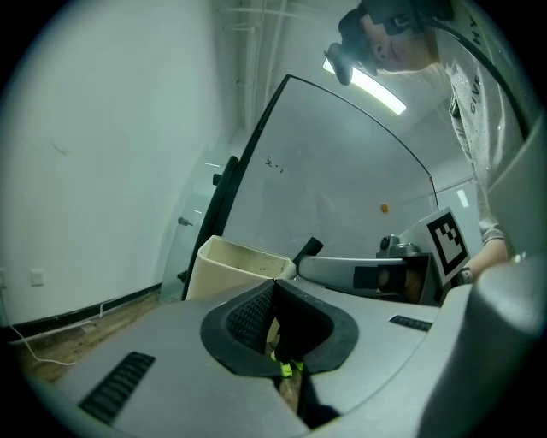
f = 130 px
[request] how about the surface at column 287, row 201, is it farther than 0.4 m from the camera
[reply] nope
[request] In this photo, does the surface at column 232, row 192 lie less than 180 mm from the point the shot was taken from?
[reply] nope
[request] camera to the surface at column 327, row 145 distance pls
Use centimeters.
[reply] about 34.2 cm
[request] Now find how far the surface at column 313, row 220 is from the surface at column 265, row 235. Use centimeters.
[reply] about 11.2 cm
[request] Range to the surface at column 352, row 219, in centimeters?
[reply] about 30.7 cm
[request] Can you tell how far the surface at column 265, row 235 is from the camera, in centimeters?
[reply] about 25.1 cm
